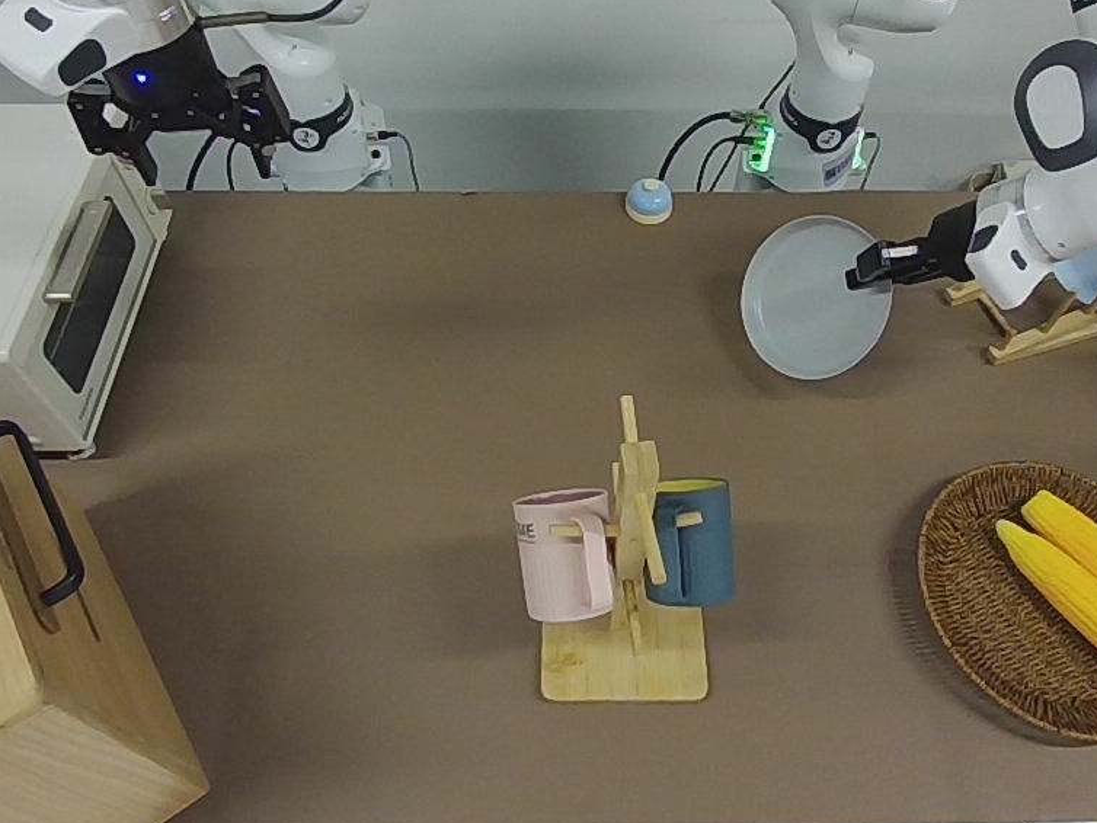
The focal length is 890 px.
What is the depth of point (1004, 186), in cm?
81.9
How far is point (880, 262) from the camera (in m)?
0.896
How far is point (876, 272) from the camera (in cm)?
91.4
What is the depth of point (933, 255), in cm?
87.7
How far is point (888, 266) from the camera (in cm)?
89.2
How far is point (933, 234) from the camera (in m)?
0.877
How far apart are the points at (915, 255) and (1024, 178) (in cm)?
12.5
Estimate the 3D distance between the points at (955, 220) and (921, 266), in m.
0.064
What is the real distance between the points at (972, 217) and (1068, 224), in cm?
9.5
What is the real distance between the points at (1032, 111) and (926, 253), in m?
0.164
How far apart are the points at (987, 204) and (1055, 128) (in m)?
0.091
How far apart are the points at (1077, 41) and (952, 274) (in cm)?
23.0
